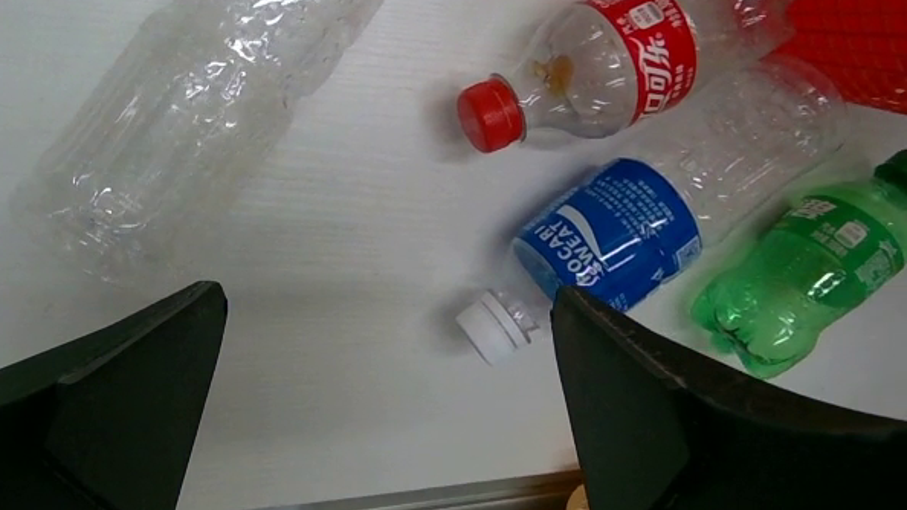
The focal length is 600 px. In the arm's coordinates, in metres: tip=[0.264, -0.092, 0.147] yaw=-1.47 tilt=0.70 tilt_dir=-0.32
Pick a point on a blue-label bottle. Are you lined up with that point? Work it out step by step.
Blue-label bottle: pixel (619, 242)
Where the gripper would land, going straight down: (299, 195)
Offset right in the picture ≈ 0.132 m
Offset up in the picture ≈ -0.019 m
Picture right, in the arm's axes = (cos(yaw), sin(yaw)) = (cos(-1.47), sin(-1.47)) = (0.101, -0.995)
Picture up, in the arm's axes = (-sin(yaw), cos(yaw)) = (0.995, 0.101)
Move = offset right × picture right + offset up × picture up = 0.132 × (0.101, -0.995) + (-0.019) × (0.995, 0.101) = (-0.006, -0.133) m
Goal = tip + move = (0.264, -0.092) + (-0.006, -0.133) = (0.258, -0.225) m
Length of the move = √((-0.006)² + (-0.133)²) = 0.133 m
Lined up (within 0.02 m)? 0.133 ≥ 0.02, so no
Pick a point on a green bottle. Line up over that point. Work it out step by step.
Green bottle: pixel (799, 272)
Where the gripper would land, going straight down: (299, 195)
Offset right in the picture ≈ 0.263 m
Offset up in the picture ≈ -0.052 m
Picture right, in the arm's axes = (cos(yaw), sin(yaw)) = (cos(-1.47), sin(-1.47)) = (0.101, -0.995)
Picture up, in the arm's axes = (-sin(yaw), cos(yaw)) = (0.995, 0.101)
Move = offset right × picture right + offset up × picture up = 0.263 × (0.101, -0.995) + (-0.052) × (0.995, 0.101) = (-0.025, -0.267) m
Goal = tip + move = (0.264, -0.092) + (-0.025, -0.267) = (0.239, -0.359) m
Length of the move = √((-0.025)² + (-0.267)²) = 0.268 m
Lined up before the move (within 0.02 m)? 0.268 ≥ 0.02, so no
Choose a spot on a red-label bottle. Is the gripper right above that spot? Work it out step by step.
Red-label bottle: pixel (619, 66)
Where the gripper would land, going straight down: (299, 195)
Offset right in the picture ≈ 0.122 m
Offset up in the picture ≈ 0.057 m
Picture right, in the arm's axes = (cos(yaw), sin(yaw)) = (cos(-1.47), sin(-1.47)) = (0.101, -0.995)
Picture up, in the arm's axes = (-sin(yaw), cos(yaw)) = (0.995, 0.101)
Move = offset right × picture right + offset up × picture up = 0.122 × (0.101, -0.995) + 0.057 × (0.995, 0.101) = (0.069, -0.116) m
Goal = tip + move = (0.264, -0.092) + (0.069, -0.116) = (0.333, -0.208) m
Length of the move = √(0.069² + (-0.116)²) = 0.135 m
Lined up (within 0.02 m)? 0.135 ≥ 0.02, so no
